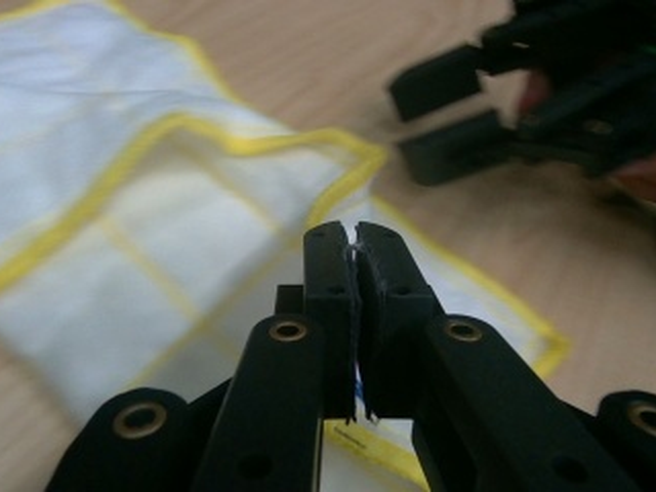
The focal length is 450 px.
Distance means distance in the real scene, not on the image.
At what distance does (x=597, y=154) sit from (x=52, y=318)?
175 millimetres

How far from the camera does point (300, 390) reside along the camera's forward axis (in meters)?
0.06

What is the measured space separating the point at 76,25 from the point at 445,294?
20.6 cm

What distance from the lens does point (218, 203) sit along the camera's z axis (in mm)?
170

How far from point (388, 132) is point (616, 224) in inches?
5.00

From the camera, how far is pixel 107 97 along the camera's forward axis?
6.33 inches

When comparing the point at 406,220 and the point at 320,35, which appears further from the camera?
the point at 320,35

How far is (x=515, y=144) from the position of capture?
0.16 meters

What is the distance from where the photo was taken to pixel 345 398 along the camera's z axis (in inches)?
3.20

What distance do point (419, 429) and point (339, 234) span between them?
0.05 metres

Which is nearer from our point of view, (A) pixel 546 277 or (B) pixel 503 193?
(A) pixel 546 277

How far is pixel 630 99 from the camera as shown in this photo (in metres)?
0.15

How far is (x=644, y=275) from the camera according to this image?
0.22 metres

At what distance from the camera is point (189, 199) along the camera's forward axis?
166 mm

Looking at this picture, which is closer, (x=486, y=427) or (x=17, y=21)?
(x=486, y=427)

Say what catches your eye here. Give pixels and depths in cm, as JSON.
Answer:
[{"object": "cloth", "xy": [78, 206], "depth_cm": 13.7}]

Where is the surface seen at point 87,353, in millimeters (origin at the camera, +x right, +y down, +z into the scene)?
(-70, 31, 125)

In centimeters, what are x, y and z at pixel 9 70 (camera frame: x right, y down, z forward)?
(-13.1, -7.2, 17.5)
